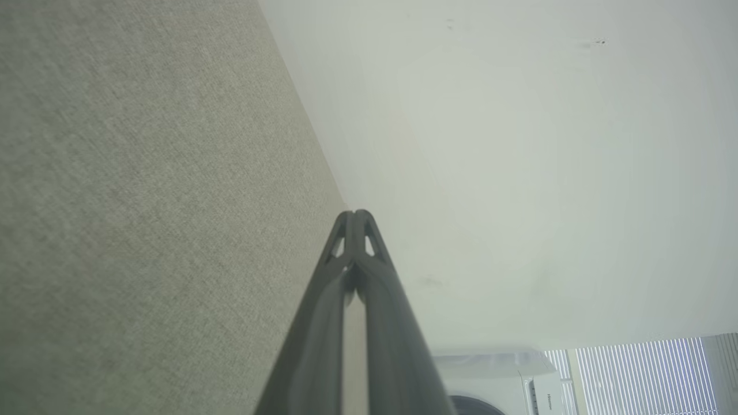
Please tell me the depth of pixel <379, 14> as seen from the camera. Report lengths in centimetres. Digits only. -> 51.2
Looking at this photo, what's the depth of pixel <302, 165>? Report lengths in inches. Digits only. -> 13.2
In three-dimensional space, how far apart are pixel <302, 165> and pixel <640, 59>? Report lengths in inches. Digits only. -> 26.3
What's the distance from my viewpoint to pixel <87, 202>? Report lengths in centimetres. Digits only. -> 12.5
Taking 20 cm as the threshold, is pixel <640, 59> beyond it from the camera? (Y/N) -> Y
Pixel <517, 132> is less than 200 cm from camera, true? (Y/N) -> Y
